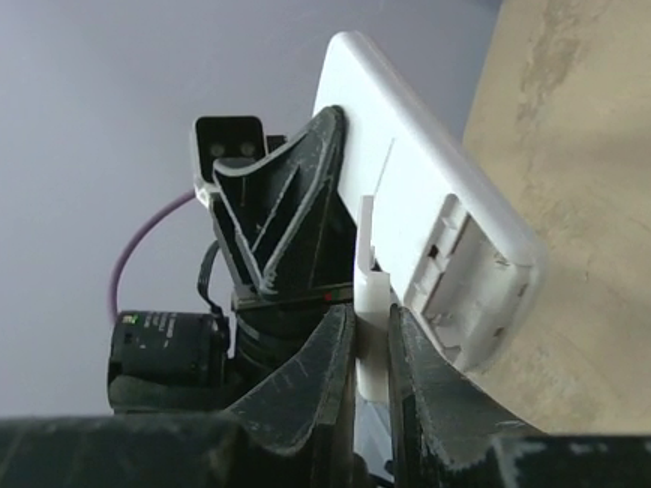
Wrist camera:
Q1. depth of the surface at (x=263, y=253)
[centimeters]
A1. Around 26.3 centimeters.

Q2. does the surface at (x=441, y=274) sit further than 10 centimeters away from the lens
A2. Yes.

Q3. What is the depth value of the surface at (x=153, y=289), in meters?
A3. Around 0.653 meters.

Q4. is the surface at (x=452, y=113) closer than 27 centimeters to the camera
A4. No.

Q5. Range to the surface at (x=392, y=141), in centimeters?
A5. Around 19.0 centimeters.

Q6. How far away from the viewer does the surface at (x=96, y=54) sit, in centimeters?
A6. Around 60.1 centimeters.

